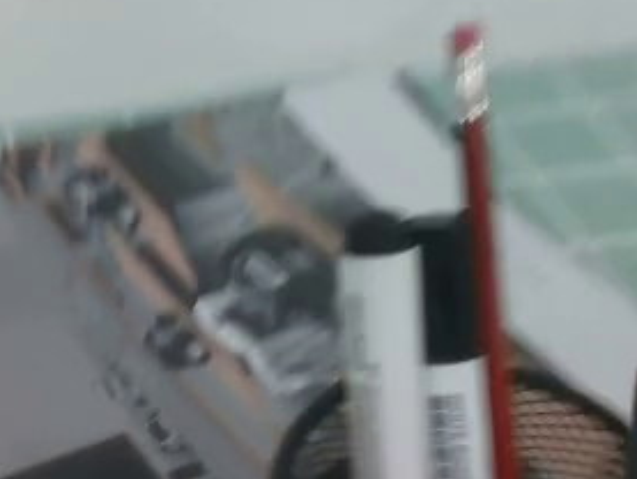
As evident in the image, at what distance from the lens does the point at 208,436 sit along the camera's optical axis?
1.372 feet

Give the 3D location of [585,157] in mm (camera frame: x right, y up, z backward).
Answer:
(109, 34, -582)

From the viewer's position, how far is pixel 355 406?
0.292 m

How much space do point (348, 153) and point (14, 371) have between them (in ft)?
0.571

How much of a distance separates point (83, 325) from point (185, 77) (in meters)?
0.142

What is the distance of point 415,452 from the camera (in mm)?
285

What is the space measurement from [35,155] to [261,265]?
0.100 metres

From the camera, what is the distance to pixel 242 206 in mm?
507

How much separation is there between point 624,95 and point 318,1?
0.155m

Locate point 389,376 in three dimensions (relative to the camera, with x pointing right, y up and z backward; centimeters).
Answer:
(1.4, -2.8, -28.5)

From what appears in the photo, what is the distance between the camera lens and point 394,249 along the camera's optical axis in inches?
11.10

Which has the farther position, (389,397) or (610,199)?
(610,199)

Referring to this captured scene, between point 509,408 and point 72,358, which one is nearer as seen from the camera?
point 509,408

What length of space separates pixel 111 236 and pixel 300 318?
74mm

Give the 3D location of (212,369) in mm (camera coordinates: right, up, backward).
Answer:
(-33, -41, -440)

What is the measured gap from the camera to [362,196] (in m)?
0.525

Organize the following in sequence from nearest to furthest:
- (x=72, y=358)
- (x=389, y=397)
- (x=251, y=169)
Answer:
1. (x=389, y=397)
2. (x=72, y=358)
3. (x=251, y=169)

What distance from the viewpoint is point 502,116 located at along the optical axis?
60.0 centimetres

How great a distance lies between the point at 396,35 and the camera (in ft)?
1.918

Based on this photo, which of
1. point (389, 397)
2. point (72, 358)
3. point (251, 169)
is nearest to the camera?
point (389, 397)

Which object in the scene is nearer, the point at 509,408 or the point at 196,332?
the point at 509,408

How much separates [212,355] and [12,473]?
3.05 inches

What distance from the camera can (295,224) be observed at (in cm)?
50.4
